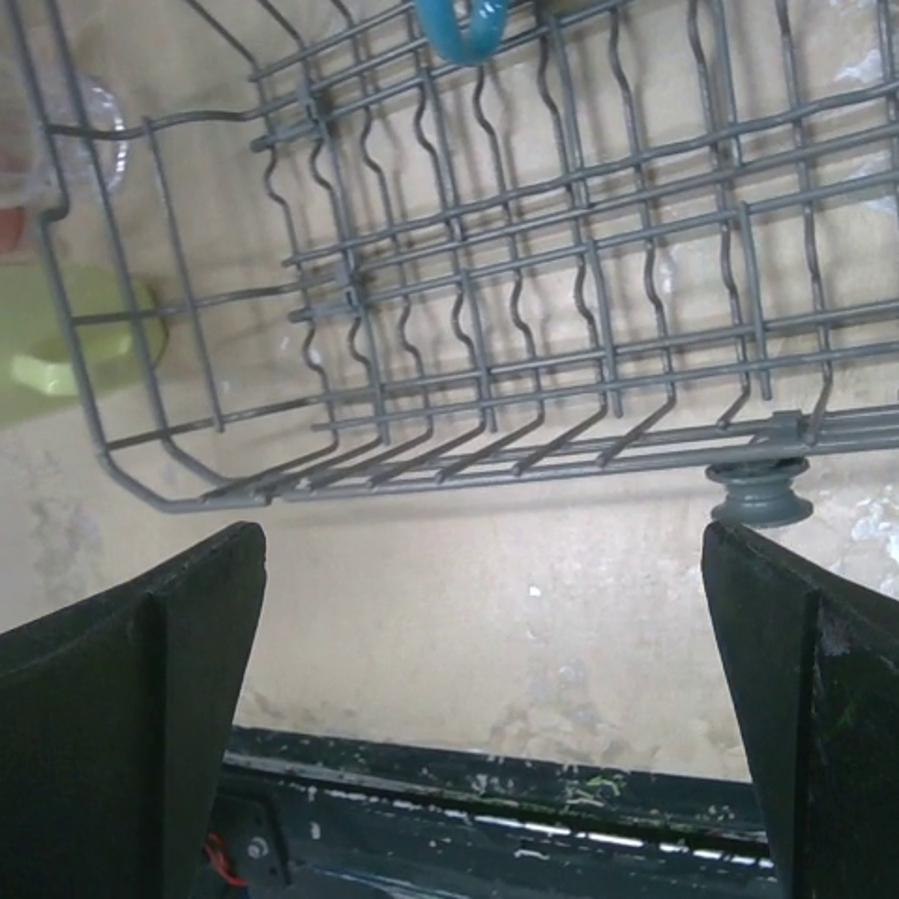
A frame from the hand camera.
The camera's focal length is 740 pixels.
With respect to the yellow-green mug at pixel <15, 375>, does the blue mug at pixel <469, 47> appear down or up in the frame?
Up.

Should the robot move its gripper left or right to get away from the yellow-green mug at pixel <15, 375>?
Right.

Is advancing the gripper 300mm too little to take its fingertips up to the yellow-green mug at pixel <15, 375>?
No.

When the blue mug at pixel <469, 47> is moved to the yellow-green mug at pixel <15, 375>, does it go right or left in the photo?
Left.

